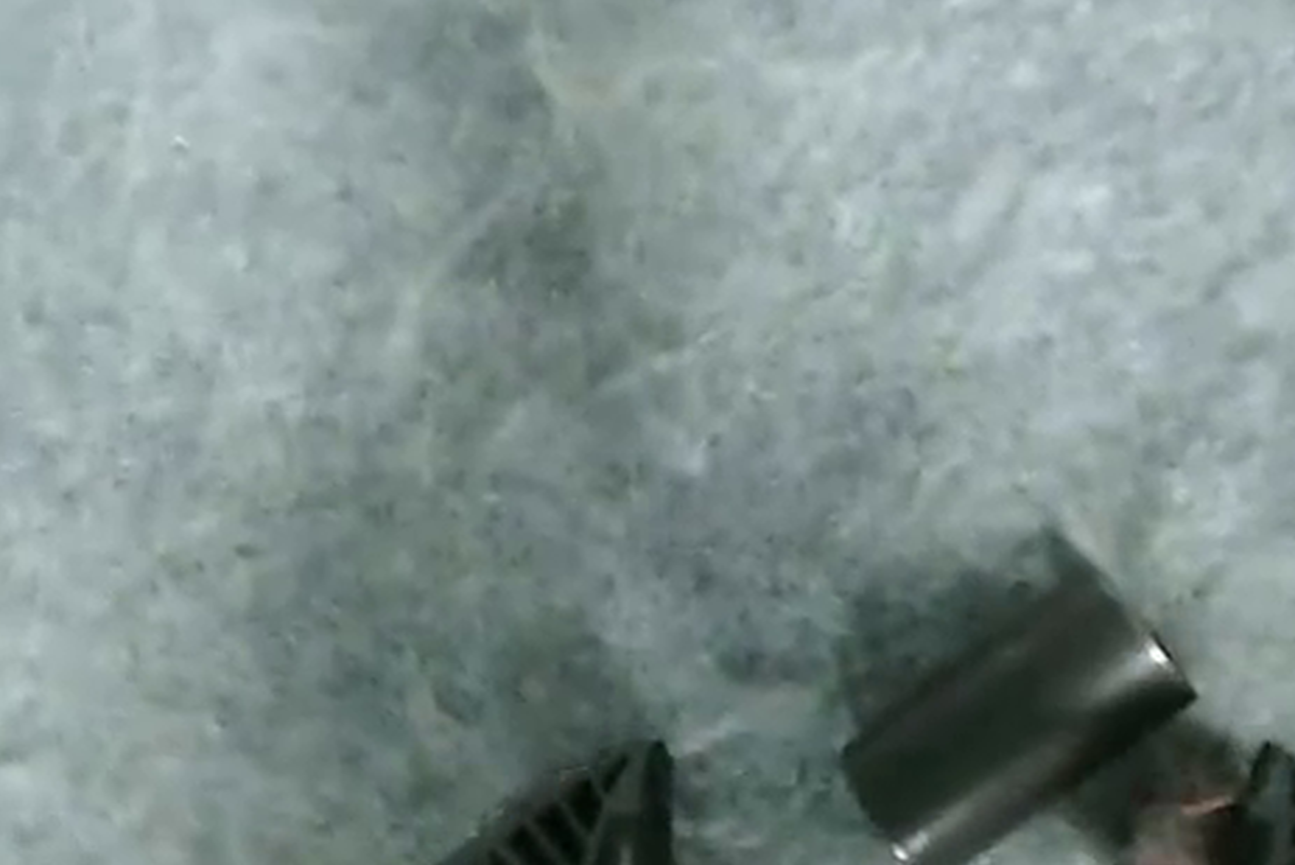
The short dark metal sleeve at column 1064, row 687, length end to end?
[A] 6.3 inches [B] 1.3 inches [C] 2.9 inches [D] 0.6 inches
B
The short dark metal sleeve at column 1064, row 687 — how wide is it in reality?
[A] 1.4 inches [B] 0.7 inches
B
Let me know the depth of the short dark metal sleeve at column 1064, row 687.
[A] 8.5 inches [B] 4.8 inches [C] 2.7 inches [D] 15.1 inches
B
